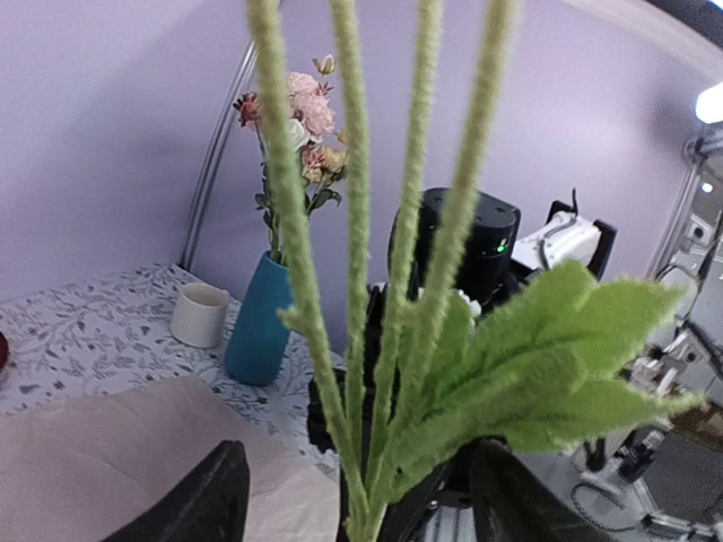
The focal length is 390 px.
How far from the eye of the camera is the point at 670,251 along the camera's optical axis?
2.089ft

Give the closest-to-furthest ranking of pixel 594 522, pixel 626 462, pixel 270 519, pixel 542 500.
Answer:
pixel 542 500
pixel 270 519
pixel 594 522
pixel 626 462

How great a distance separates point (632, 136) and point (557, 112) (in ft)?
0.573

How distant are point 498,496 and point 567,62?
33.22 inches

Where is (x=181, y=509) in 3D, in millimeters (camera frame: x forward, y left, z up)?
(58, 34, -47)

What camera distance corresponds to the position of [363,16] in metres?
0.737

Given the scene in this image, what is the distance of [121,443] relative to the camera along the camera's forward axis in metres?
0.370

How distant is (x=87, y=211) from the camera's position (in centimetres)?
59.2

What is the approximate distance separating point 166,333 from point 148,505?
364 millimetres

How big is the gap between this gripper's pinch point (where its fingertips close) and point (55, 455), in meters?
0.428

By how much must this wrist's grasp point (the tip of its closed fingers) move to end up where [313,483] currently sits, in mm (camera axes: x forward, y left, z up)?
(322, 55, -213)

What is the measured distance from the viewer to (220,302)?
66.7 centimetres

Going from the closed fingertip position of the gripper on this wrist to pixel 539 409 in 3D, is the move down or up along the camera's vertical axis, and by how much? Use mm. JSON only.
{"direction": "up", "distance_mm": 24}

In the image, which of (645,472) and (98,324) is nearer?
(98,324)

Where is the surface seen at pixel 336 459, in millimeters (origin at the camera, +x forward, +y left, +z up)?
(513, 32, -281)

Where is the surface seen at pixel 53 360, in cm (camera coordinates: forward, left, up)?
(42.7, 44.3, -13.8)

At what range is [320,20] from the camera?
0.761m

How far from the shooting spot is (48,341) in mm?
452

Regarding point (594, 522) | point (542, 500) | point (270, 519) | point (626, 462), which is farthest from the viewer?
point (626, 462)

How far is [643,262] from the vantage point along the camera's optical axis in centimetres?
66.5

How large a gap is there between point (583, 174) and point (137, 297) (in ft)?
3.071

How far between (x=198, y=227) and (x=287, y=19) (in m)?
0.564

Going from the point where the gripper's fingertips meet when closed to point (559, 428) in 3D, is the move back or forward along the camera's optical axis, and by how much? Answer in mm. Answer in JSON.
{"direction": "back", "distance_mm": 28}

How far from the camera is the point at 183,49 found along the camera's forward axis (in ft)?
2.059

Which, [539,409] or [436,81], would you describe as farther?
[436,81]

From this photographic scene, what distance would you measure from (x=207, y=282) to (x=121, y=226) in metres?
0.304

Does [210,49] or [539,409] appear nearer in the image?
[539,409]
